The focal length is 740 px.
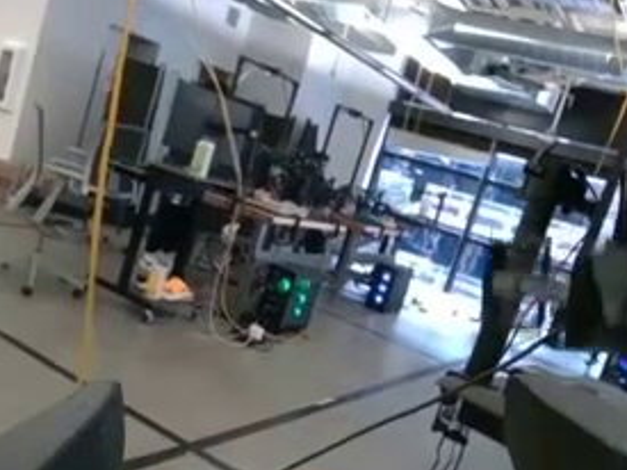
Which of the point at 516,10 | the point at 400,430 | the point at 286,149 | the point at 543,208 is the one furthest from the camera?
the point at 286,149

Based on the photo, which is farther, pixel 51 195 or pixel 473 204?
pixel 473 204

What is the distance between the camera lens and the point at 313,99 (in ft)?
18.763

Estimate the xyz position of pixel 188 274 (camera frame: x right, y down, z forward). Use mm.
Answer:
(-881, 281, 5085)

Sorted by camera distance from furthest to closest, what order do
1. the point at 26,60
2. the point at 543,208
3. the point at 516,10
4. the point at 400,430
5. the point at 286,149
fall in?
the point at 26,60 > the point at 286,149 > the point at 516,10 > the point at 400,430 > the point at 543,208

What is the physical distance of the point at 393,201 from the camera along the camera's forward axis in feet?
18.504

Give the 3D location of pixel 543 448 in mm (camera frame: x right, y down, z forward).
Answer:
(30, 28, 98)

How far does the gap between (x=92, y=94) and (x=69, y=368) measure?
316.3 cm

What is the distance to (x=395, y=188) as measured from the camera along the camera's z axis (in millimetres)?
5633

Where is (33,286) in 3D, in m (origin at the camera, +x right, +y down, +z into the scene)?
(-1.712, 0.312, 4.353)

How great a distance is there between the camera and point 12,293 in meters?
4.208

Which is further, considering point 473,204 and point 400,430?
point 473,204

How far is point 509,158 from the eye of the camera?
17.933 ft

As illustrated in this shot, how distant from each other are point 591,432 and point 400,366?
5308 millimetres

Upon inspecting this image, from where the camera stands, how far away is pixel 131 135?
16.343ft

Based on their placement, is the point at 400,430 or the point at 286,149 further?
the point at 286,149

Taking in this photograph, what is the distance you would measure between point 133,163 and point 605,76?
10.337 feet

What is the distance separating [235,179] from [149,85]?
0.891 metres

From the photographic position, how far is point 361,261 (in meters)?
5.971

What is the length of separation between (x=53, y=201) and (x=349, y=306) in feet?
8.876

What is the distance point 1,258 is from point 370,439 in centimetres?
274.1

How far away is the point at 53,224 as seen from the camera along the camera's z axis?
5.017 meters

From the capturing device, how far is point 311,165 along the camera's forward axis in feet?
17.529
